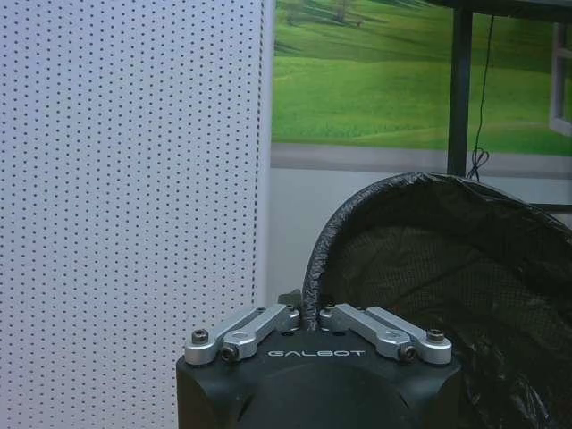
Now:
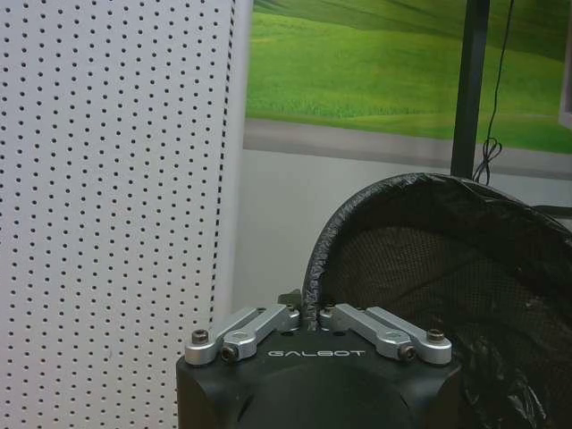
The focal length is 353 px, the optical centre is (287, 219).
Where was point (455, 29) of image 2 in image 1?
[446, 55]
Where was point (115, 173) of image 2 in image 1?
[187, 195]
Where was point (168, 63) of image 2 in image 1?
[219, 120]
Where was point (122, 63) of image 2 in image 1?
[190, 122]
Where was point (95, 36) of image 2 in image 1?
[172, 106]
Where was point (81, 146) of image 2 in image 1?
[166, 178]
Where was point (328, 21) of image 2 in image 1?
[336, 58]
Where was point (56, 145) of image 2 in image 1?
[150, 178]
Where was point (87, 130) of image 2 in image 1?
[169, 167]
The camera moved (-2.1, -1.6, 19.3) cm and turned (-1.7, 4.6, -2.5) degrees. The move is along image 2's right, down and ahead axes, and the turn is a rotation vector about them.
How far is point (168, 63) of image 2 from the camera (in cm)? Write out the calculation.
In image 1: (219, 120)
Lens distortion: small
Without the rotation = (219, 120) rotated by (1.7, -4.6, 2.5) degrees = (193, 103)
Shift in y = 103 - 63 = 40 px
Pixels from centre = 103 - 219 = -116 px
Depth = (focal length * move down - pixels from centre * move ahead) / shift = (353 * (-1.6) - (-116) * 19.3) / 40 = (-564.8 - (-2238.8)) / 40 = 1674 / 40 = 41.9 cm
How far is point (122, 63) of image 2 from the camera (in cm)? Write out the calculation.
In image 1: (190, 122)
Lens distortion: small
Without the rotation = (190, 122) rotated by (1.7, -4.6, 2.5) degrees = (163, 103)
Shift in x = 163 - 122 = 41 px
Pixels from centre = 163 - 287 = -124 px
Depth = (focal length * move right - pixels from centre * move ahead) / shift = (353 * (-2.1) - (-124) * 19.3) / 41 = (-741.3 - (-2393.2)) / 41 = 1651.9 / 41 = 40.3 cm
